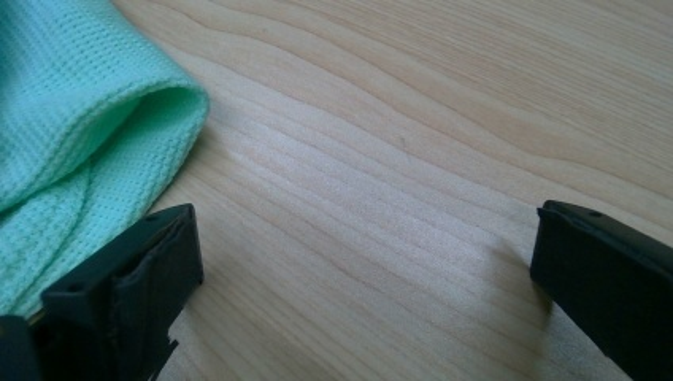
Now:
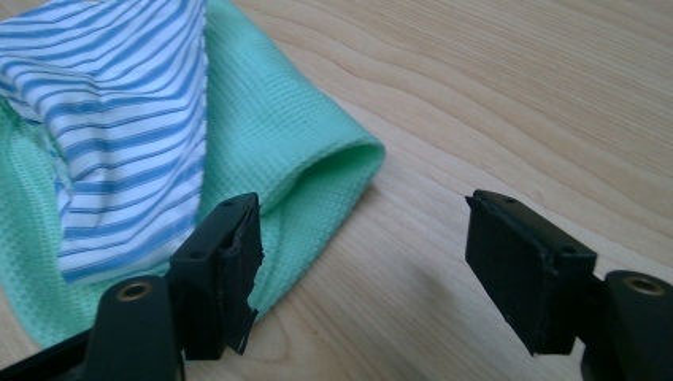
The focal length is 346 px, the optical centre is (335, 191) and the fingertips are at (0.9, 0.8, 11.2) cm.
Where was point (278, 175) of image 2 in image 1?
[58, 128]
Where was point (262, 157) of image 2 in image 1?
[43, 110]
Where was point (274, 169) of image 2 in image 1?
[53, 121]
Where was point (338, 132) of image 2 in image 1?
[142, 74]
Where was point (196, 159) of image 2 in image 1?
out of view
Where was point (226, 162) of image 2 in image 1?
[4, 121]
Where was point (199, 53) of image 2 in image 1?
out of view
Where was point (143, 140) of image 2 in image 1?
out of view
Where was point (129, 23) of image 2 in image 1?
out of view
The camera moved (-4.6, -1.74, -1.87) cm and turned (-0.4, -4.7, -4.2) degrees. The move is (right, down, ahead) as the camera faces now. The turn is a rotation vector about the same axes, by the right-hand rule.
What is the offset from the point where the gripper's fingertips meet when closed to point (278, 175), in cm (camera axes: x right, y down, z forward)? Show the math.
In image 1: (58, 128)
Lens distortion: small
Corrected for the turn = (58, 128) rotated by (0.4, 4.7, 4.2) degrees = (106, 111)
Parallax in x = 106 - 278 = -172 px
Pixels from centre = 106 - 335 = -229 px
Depth = (focal length * move right - pixels from centre * move ahead) / parallax = (346 * (-4.6) - (-229) * (-1.87)) / (-172) = (-1591.6 - 428.23) / (-172) = -2019.83 / (-172) = 11.7 cm
Right of the camera = (x - centre x) * depth / focal length = (278 - 335) * 11.7 / 346 = -1.9 cm
Down from the camera = (y - centre y) * depth / focal length = (175 - 191) * 11.7 / 346 = -0.5 cm
From the fingertips = (right, down, depth) - fingertips = (-1.9, -0.5, 11.7) - (0.9, 0.8, 11.2) = (-2.8, -1.3, 0.5) cm
If I closed now, would that point be between the fingertips? maybe
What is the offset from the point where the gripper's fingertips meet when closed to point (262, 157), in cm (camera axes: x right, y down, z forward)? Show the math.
In image 1: (43, 110)
Lens distortion: small
Corrected for the turn = (43, 110) rotated by (0.4, 4.7, 4.2) degrees = (94, 94)
Parallax in x = 94 - 262 = -168 px
Pixels from centre = 94 - 335 = -241 px
Depth = (focal length * move right - pixels from centre * move ahead) / parallax = (346 * (-4.6) - (-241) * (-1.87)) / (-168) = (-1591.6 - 450.67) / (-168) = -2042.27 / (-168) = 12.2 cm
Right of the camera = (x - centre x) * depth / focal length = (262 - 335) * 12.2 / 346 = -2.6 cm
Down from the camera = (y - centre y) * depth / focal length = (157 - 191) * 12.2 / 346 = -1.2 cm
From the fingertips = (right, down, depth) - fingertips = (-2.6, -1.2, 12.2) - (0.9, 0.8, 11.2) = (-3.5, -2.0, 1.0) cm
If I closed now, would that point be between the fingertips? maybe
